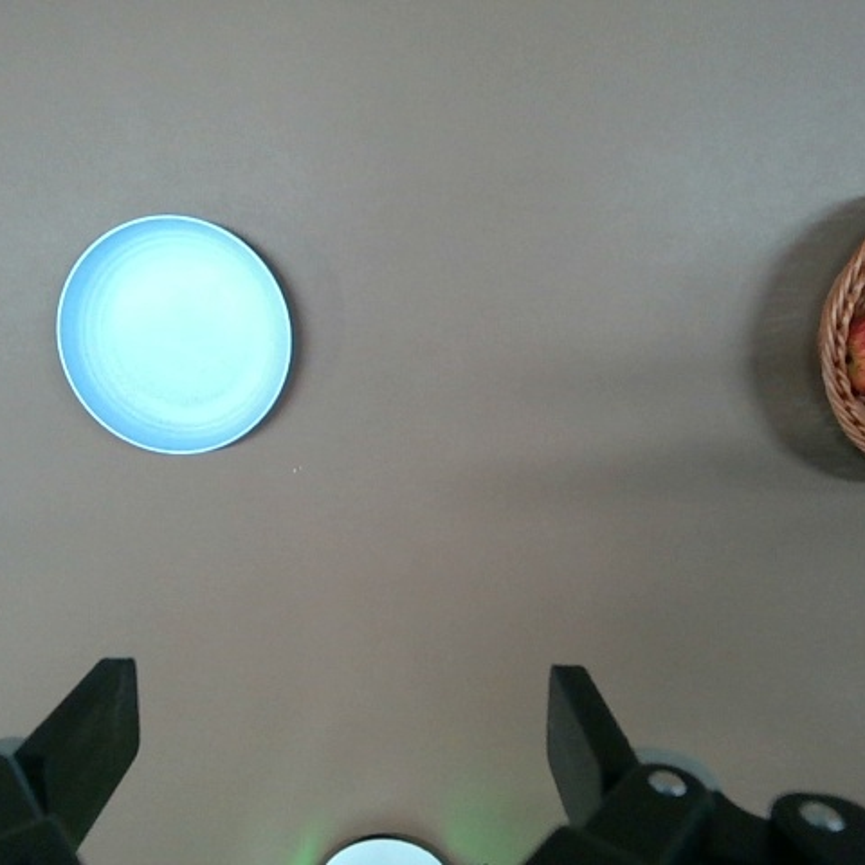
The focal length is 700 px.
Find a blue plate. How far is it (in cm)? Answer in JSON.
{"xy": [175, 341], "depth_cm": 60.4}
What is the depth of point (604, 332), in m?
0.602
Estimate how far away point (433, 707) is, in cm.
66.9
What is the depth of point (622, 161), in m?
0.577
